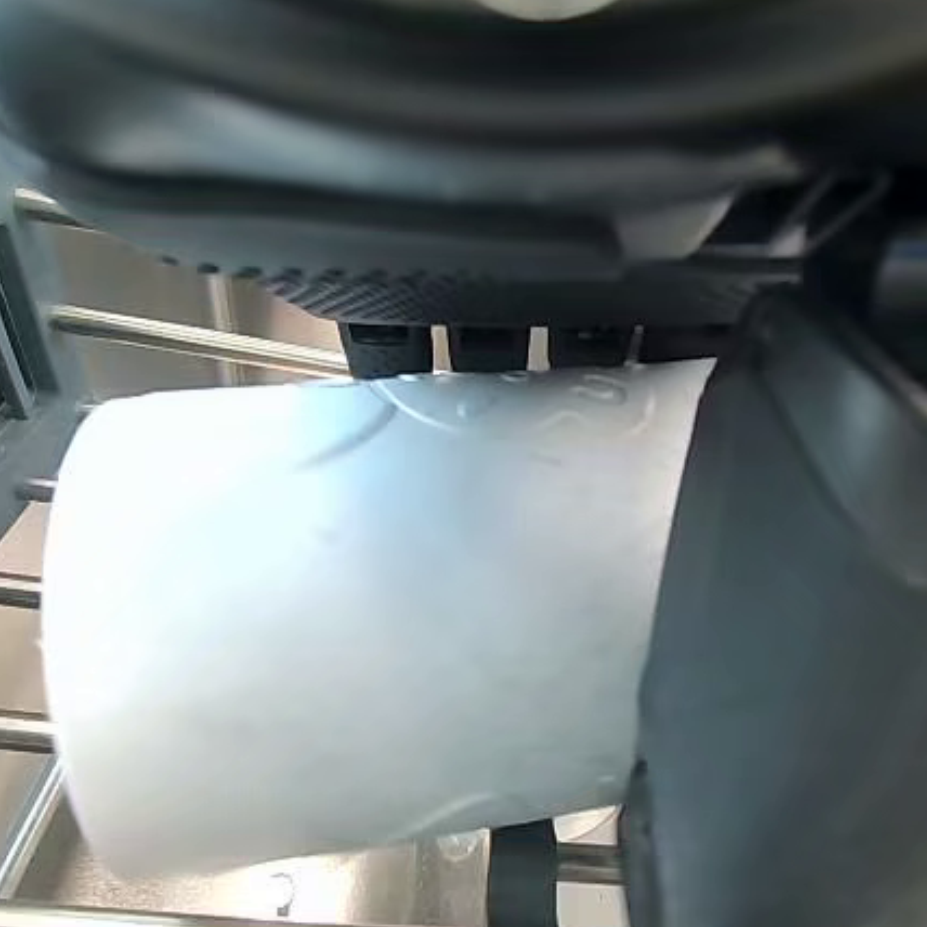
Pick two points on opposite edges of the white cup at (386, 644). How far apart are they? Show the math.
Actual size ~ 6.1 cm
Endpoints: (369, 382), (400, 840)
Apparent size = sqrt((400 - 369)**2 + (840 - 382)**2) = 459 px
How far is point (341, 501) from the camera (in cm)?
7.8
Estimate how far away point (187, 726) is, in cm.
7.5
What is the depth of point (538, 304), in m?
0.074
